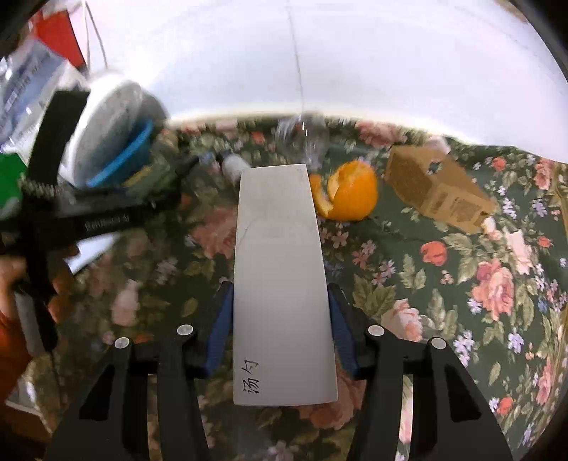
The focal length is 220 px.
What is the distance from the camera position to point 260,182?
0.536 feet

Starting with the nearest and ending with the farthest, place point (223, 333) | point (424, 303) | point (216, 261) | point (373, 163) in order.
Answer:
point (223, 333) → point (424, 303) → point (216, 261) → point (373, 163)

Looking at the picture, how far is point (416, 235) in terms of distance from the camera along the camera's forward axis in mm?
176

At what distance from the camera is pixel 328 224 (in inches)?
7.57

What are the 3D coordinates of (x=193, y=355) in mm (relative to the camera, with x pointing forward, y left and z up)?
(66, 32, -45)

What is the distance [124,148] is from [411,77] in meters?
0.399

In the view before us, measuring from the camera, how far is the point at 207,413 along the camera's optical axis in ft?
0.388

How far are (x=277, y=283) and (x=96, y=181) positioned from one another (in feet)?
0.933

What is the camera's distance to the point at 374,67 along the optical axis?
0.585 ft

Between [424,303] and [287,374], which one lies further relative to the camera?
[424,303]

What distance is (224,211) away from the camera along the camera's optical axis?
0.209 m

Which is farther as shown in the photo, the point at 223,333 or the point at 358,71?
the point at 358,71

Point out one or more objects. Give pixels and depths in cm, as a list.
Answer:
- white box [280,284]: 11.8 cm

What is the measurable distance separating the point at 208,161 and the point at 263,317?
0.216m

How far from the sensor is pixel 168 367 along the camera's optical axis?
56 mm

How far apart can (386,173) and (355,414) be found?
23.0 cm

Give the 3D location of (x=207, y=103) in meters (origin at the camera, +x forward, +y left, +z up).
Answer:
(0.290, 0.116, 0.213)

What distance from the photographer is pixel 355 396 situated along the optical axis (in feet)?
0.369
